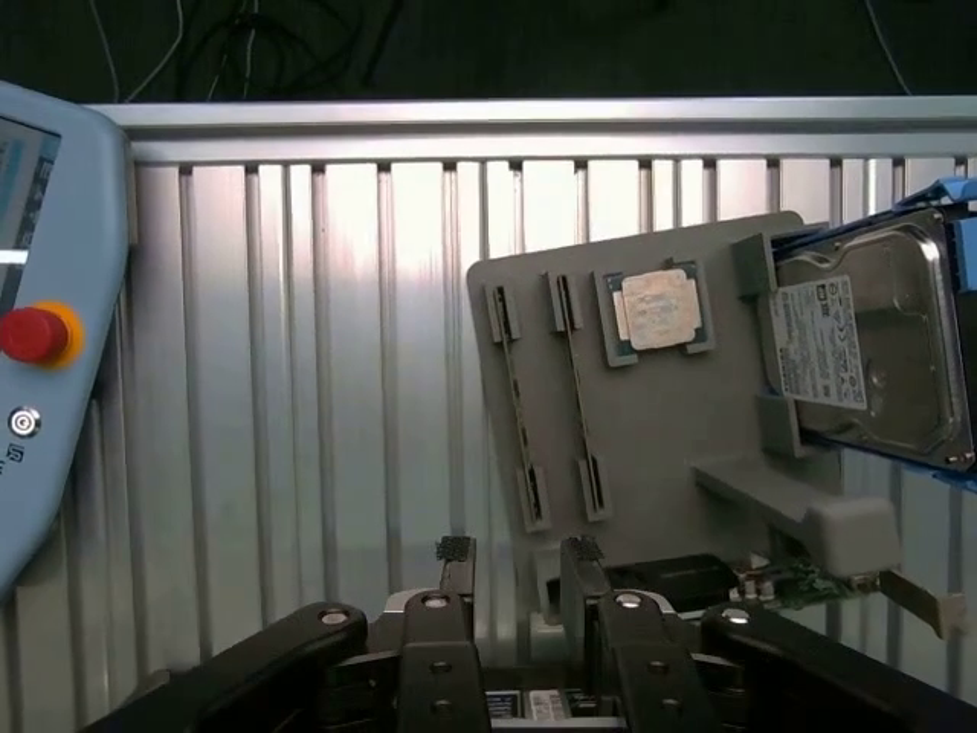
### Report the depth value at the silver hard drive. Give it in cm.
26.4 cm

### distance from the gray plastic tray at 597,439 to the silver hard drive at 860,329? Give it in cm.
15.1 cm

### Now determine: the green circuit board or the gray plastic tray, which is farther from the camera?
The gray plastic tray

